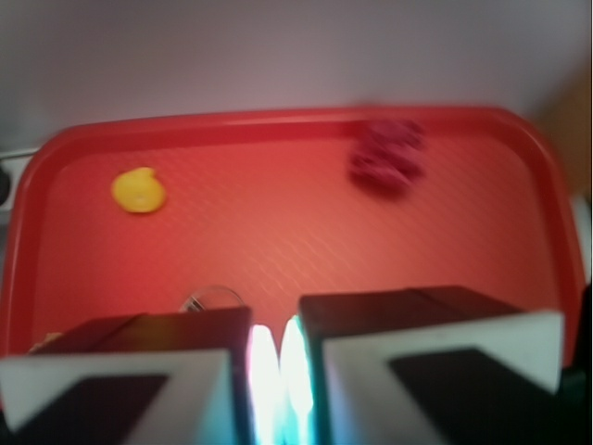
Query: Estimate the real-world distance between the surface at 529,142 and the duck at 139,190.
a. 0.290 m
b. 0.418 m
c. 0.872 m
d. 0.604 m
Result: a
Query: Give the depth of the duck at 139,190 relative to the camera.
a. 0.211 m
b. 0.099 m
c. 0.144 m
Result: a
Query: How much distance separates the camera from the surface at 569,265?
a. 0.196 m
b. 0.429 m
Result: a
